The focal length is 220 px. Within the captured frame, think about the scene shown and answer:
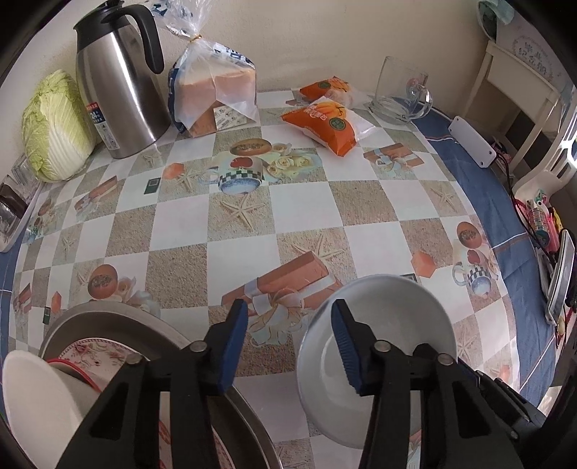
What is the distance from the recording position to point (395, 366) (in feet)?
0.21

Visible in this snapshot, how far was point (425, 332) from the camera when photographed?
13.2cm

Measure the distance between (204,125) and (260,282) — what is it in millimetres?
236

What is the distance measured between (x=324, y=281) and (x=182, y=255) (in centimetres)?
13.5

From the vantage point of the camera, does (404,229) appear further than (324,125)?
No

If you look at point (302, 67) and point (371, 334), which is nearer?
point (371, 334)

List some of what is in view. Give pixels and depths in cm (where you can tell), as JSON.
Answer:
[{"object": "white dish", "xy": [32, 397]}, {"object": "steel kettle", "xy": [115, 83]}, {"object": "bread bag", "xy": [213, 94], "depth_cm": 21.5}, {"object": "glass mug", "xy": [400, 90]}, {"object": "blue cloth", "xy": [505, 224]}, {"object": "white power strip", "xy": [472, 141]}]

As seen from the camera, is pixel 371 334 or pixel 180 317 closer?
pixel 371 334

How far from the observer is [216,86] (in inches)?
8.20

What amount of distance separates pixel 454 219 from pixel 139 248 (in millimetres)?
379

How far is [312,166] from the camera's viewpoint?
0.25m

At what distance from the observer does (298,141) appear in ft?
0.90

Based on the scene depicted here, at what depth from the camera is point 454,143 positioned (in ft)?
1.02

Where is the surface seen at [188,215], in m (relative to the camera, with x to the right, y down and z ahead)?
(-0.106, -0.035, 0.218)

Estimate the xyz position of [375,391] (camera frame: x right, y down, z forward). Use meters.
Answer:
(0.031, 0.050, 0.061)

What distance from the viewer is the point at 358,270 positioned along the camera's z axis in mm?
196

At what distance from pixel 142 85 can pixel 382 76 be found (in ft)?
1.28

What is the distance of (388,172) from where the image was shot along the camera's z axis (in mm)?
257
